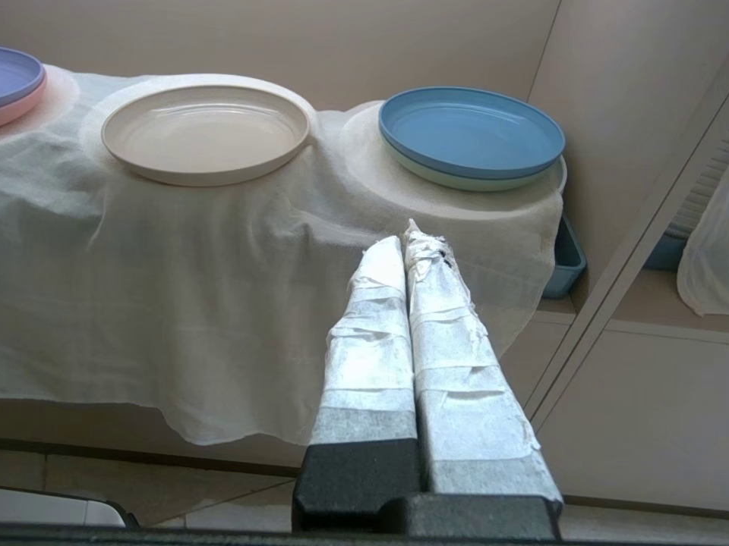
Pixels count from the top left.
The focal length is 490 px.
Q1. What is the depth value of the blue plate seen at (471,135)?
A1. I'd estimate 21.0 inches.

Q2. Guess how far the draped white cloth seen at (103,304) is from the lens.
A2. Its depth is about 18.2 inches.

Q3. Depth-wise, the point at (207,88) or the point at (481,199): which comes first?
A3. The point at (481,199) is closest.

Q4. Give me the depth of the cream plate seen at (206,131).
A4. Roughly 19.7 inches.

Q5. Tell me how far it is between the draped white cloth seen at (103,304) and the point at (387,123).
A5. Close to 13.3 inches.

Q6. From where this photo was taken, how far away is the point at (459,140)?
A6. About 20.6 inches from the camera.

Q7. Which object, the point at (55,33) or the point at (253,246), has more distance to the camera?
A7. The point at (55,33) is deeper.

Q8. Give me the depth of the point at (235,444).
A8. Roughly 26.8 inches.

